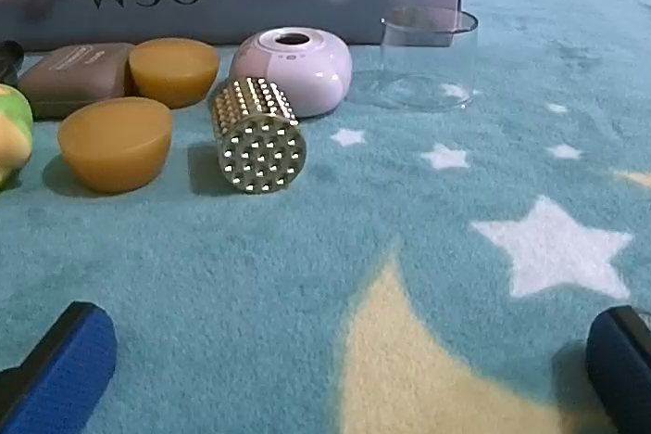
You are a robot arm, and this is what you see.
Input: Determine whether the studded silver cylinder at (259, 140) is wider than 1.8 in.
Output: No
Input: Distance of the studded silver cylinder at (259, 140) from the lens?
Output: Maybe 6.2 in.
